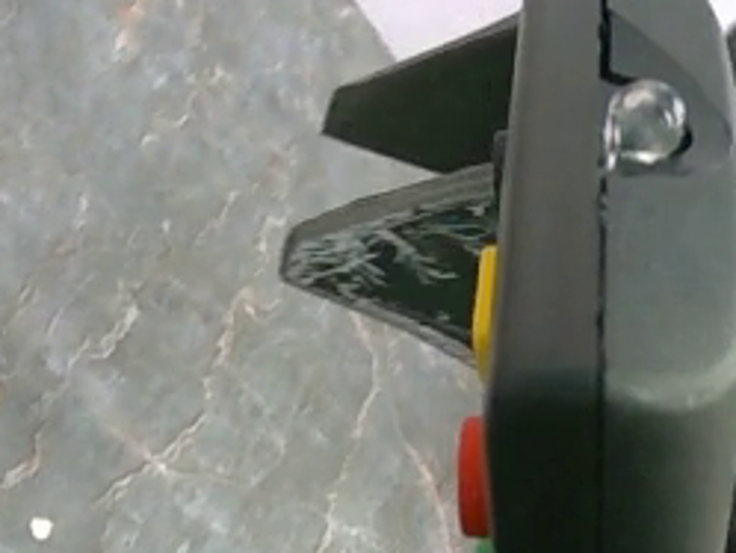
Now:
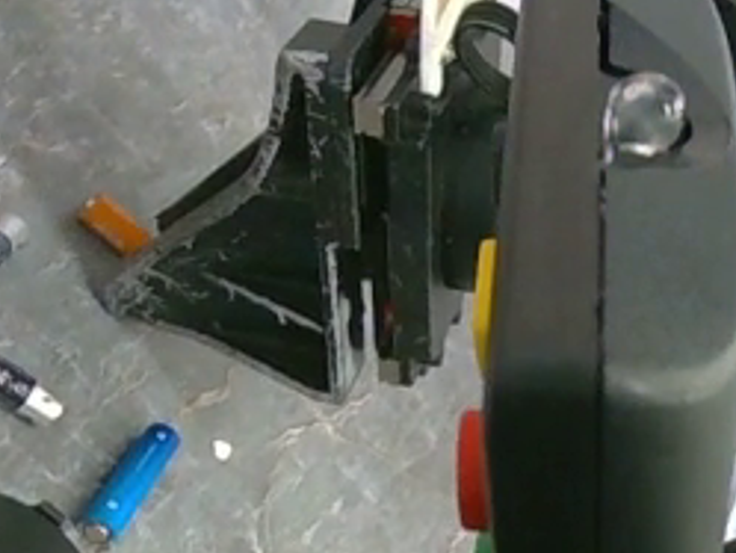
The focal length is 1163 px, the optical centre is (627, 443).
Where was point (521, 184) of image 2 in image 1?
on the gripper
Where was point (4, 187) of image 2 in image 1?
out of view
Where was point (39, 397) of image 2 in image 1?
out of view
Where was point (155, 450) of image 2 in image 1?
out of view
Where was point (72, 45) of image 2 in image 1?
out of view
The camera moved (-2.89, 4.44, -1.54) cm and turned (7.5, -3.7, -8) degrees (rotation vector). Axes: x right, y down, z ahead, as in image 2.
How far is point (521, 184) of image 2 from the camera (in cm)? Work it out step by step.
In image 1: it moves with the camera, so can't triangulate
Estimated depth ~ 6.3 cm
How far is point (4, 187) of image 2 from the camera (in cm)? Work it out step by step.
In image 1: out of view, so can't triangulate
Estimated depth ~ 31.9 cm
